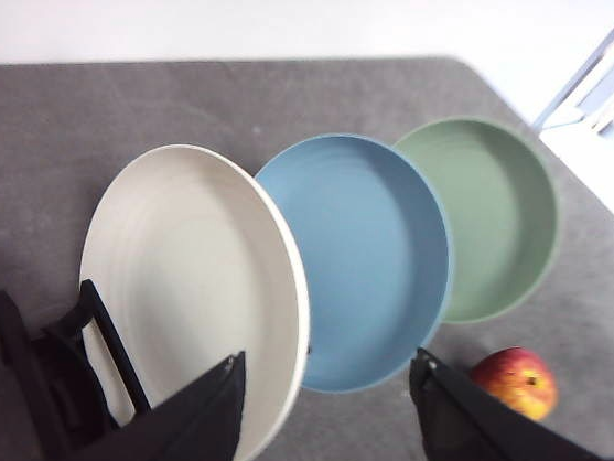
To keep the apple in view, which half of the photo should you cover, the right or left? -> left
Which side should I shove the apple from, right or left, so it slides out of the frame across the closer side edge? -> left
